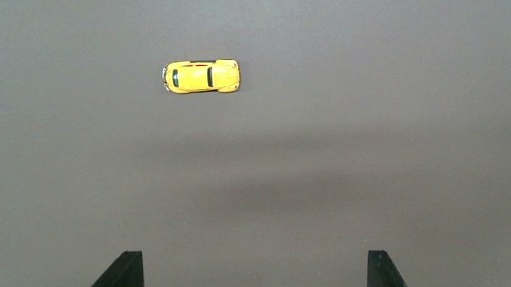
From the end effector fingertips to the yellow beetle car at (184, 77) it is 410 mm.
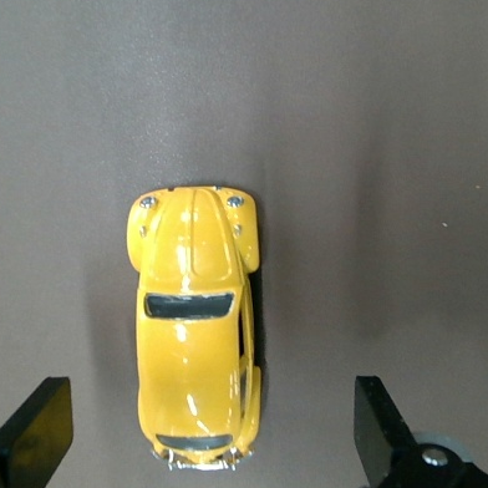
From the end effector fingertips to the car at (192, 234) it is 55 mm.
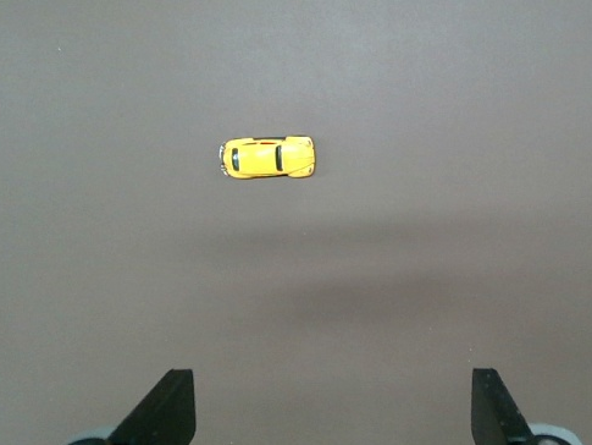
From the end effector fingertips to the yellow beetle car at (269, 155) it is 400 mm.
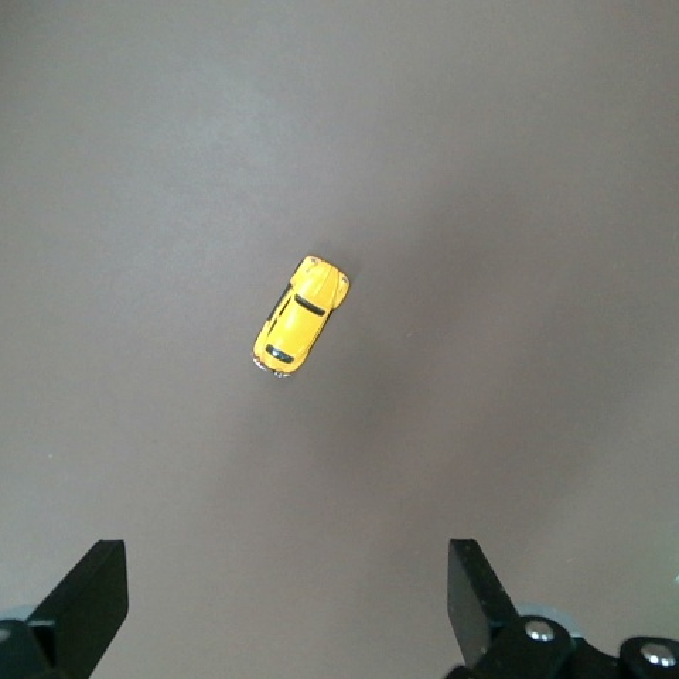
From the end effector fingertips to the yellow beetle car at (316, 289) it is 315 mm.
